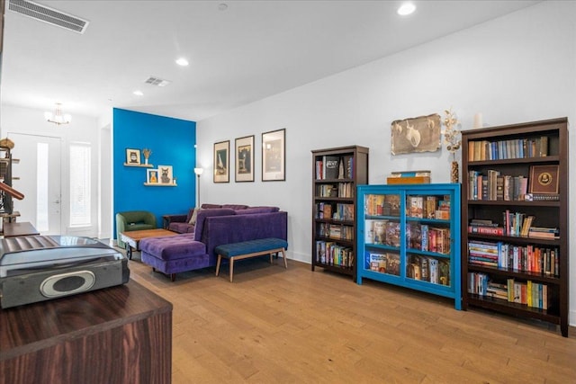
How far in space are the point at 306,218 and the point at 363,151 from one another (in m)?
1.50

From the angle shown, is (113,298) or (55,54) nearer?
(113,298)

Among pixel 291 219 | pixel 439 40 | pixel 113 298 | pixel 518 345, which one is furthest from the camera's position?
pixel 291 219

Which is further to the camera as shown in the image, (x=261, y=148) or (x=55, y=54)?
(x=261, y=148)

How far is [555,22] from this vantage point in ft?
8.92

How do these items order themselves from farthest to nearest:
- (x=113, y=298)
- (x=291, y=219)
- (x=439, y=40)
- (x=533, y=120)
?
(x=291, y=219) → (x=439, y=40) → (x=533, y=120) → (x=113, y=298)

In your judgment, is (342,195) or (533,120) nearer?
(533,120)

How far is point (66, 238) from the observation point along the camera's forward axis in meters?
1.20

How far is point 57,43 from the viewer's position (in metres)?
3.50

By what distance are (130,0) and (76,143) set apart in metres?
5.57

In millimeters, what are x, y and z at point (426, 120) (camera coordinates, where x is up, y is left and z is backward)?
(857, -1665, -3516)

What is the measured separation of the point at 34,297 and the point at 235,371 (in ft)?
5.02

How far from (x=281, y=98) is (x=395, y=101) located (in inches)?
86.9

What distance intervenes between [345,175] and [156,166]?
15.2 feet

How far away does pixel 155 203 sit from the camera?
261 inches

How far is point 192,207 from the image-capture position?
7430 mm

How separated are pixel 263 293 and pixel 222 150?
4.08 m

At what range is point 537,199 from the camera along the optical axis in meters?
2.59

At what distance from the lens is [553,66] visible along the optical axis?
2738 millimetres

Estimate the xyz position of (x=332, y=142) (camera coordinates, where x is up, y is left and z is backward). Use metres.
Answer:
(0.77, -0.69, -4.52)

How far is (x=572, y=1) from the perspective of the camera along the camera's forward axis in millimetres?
2637

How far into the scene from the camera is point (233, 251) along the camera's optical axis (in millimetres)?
3889

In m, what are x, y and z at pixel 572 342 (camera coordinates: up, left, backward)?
(-1.20, -2.27, -2.33)
